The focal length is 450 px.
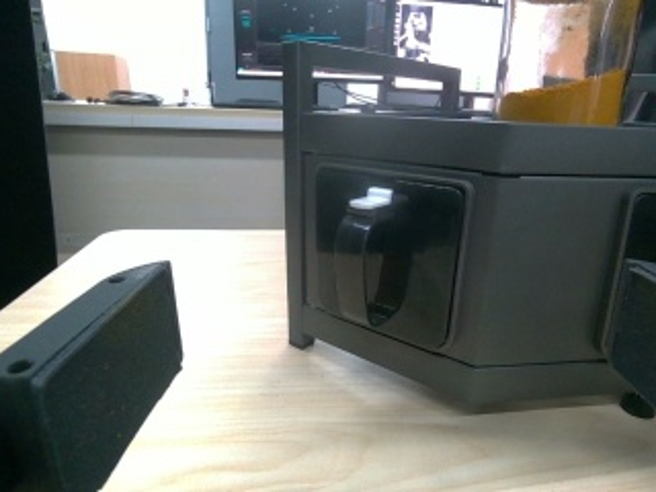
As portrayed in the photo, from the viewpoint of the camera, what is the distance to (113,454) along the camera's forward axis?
0.237 feet

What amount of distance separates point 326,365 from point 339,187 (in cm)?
11.7

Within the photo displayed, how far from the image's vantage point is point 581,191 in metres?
0.207

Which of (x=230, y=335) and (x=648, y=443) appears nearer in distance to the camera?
(x=648, y=443)

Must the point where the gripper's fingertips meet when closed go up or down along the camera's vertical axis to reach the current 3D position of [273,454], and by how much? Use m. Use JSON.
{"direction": "down", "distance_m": 0.092}

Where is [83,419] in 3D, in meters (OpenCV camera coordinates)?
(-0.035, 0.025, 0.065)

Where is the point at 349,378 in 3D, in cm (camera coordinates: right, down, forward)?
(1.4, 8.2, 27.7)

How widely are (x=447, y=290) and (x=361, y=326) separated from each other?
0.065 meters

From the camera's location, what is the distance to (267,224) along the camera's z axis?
164.5cm

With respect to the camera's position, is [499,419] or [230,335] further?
[230,335]

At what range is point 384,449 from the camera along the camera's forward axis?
0.219 m

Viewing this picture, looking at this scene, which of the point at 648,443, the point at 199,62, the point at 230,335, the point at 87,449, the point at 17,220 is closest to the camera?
the point at 87,449

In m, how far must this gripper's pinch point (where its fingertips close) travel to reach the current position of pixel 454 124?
0.127

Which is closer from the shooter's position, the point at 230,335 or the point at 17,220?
the point at 230,335

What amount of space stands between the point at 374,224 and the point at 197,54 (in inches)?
140.37

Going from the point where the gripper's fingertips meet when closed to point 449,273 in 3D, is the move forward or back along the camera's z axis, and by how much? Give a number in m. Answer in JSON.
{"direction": "forward", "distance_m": 0.110}

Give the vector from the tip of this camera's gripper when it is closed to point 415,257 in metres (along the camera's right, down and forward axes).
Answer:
(0.031, -0.002, 0.121)

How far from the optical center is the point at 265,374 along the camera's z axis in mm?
279

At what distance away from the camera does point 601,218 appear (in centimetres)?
21.2

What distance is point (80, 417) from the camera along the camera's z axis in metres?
0.065

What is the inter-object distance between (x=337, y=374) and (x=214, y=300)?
0.146 m

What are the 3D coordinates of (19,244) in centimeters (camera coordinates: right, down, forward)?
(-82.8, -0.3, 122.9)

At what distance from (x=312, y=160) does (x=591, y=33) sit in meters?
0.160

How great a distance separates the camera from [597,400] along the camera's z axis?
26.0cm

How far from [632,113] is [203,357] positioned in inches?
63.96

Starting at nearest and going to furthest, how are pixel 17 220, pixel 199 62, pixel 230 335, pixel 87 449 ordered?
pixel 87 449 < pixel 230 335 < pixel 17 220 < pixel 199 62

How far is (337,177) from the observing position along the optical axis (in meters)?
0.256
